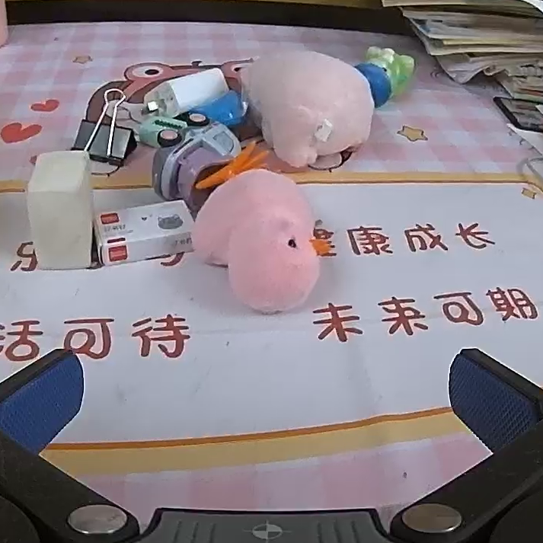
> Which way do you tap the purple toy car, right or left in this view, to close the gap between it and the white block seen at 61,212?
left
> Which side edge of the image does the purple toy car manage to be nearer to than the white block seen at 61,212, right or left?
right
